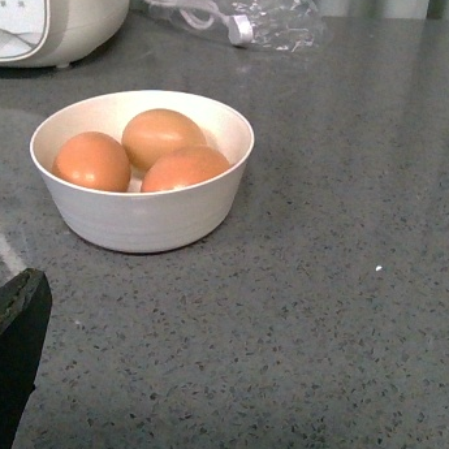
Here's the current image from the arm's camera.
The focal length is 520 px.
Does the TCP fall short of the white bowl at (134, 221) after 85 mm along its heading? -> yes
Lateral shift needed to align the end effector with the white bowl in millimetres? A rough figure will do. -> left by 43 mm
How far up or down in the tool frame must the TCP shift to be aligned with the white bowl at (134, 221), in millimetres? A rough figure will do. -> down by 74 mm
